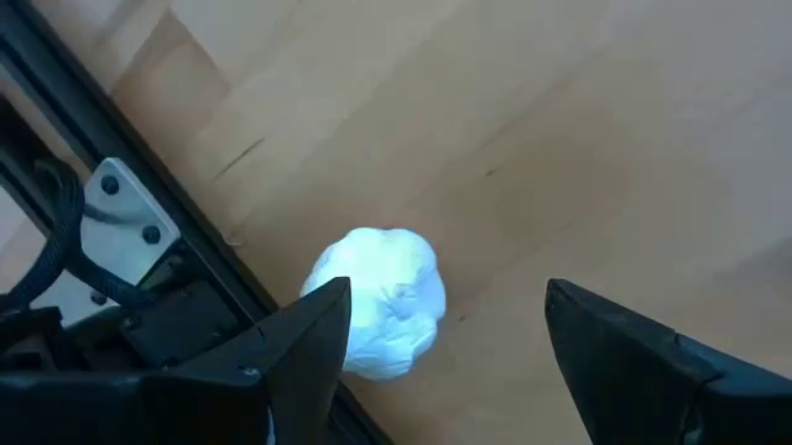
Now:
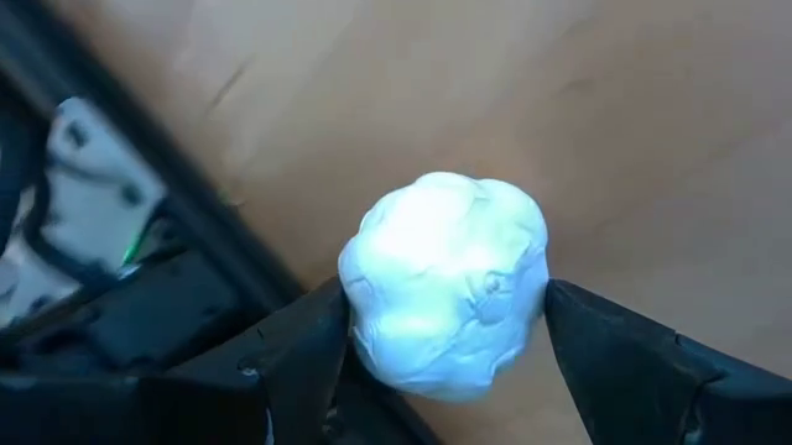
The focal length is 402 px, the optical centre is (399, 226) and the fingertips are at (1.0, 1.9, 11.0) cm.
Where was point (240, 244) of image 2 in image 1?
[237, 275]
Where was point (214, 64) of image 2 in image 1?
[232, 138]
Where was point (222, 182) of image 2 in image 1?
[224, 228]
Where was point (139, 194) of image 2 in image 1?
[156, 234]
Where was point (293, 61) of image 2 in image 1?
[298, 142]
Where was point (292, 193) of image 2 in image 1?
[284, 238]
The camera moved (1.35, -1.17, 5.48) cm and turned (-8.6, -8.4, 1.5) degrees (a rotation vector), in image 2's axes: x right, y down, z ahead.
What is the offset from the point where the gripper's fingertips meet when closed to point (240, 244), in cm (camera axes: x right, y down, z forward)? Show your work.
Same point in image 1: (237, 275)
Lens distortion: small
Without the rotation = (237, 275) rotated by (8.6, 8.4, -1.5) degrees = (304, 217)
Disparity in x = 304 − 240 = 64 px
Pixels from centre = 304 − 399 = -95 px
Depth = (focal length × move right − pixels from centre × move ahead) ÷ disparity = (402 × 1.35 − (-95) × 5.48) ÷ 64 = (542.7 − (-520.6)) ÷ 64 = 1063.3 ÷ 64 = 16.6 cm
Right of the camera = (x − centre x) × depth ÷ focal length = (240 − 399) × 16.6 ÷ 402 = -6.6 cm
Down from the camera = (y − centre y) × depth ÷ focal length = (244 − 226) × 16.6 ÷ 402 = 0.7 cm
Offset = (right, down, depth) − fingertips = (-6.6, 0.7, 16.6) − (1.0, 1.9, 11.0) = (-7.6, -1.2, 5.6) cm
Between the fingers? no
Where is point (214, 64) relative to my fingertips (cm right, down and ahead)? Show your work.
Same point in image 1: (232, 138)
Lens distortion: small
Without the rotation = (232, 138) rotated by (8.6, 8.4, -1.5) degrees = (289, 82)
Disparity in x = 289 − 214 = 75 px
Pixels from centre = 289 − 399 = -110 px
Depth = (focal length × move right − pixels from centre × move ahead) ÷ disparity = (402 × 1.35 − (-110) × 5.48) ÷ 75 = (542.7 − (-602.8)) ÷ 75 = 1145.5 ÷ 75 = 15.3 cm
Right of the camera = (x − centre x) × depth ÷ focal length = (214 − 399) × 15.3 ÷ 402 = -7.0 cm
Down from the camera = (y − centre y) × depth ÷ focal length = (64 − 226) × 15.3 ÷ 402 = -6.2 cm
Offset = (right, down, depth) − fingertips = (-7.0, -6.2, 15.3) − (1.0, 1.9, 11.0) = (-8.0, -8.1, 4.3) cm
Between the fingers? no
